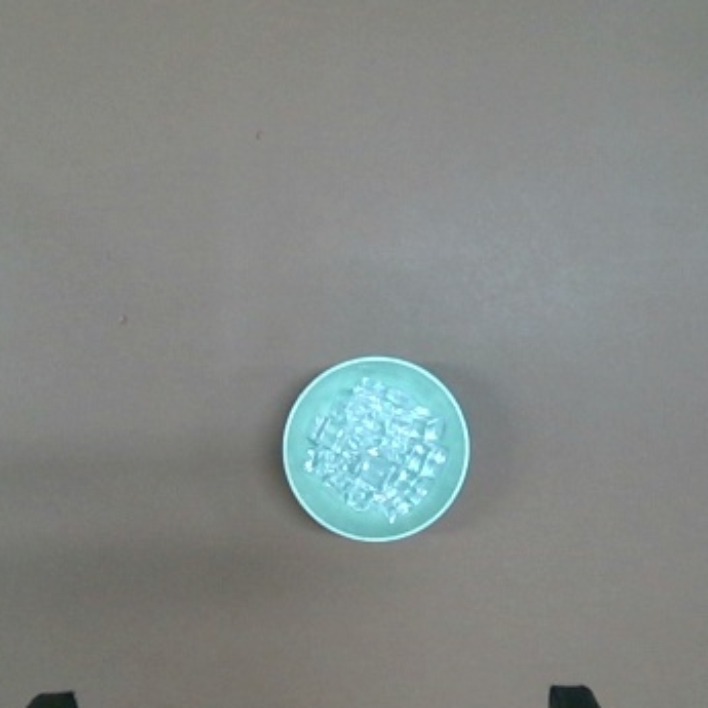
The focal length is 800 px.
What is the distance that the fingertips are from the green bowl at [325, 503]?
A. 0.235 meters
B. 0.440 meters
B
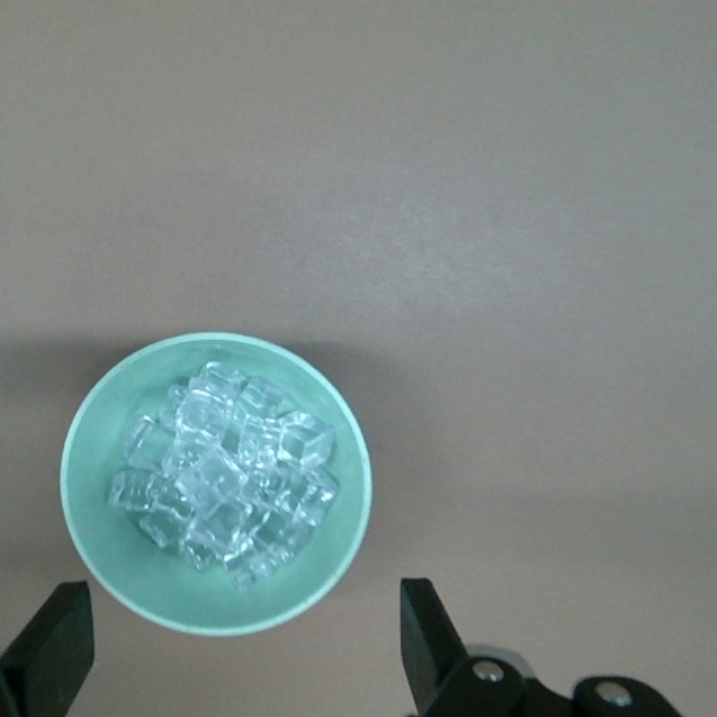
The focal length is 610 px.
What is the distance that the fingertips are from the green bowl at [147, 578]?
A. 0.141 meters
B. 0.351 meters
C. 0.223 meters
A
